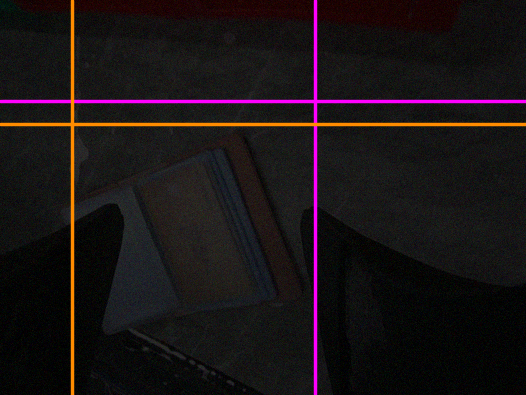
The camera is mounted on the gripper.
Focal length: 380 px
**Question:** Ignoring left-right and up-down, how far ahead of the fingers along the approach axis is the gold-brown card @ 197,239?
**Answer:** 3.4 centimeters in the pointing direction.

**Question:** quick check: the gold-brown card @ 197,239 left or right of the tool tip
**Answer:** Going by the photo, left.

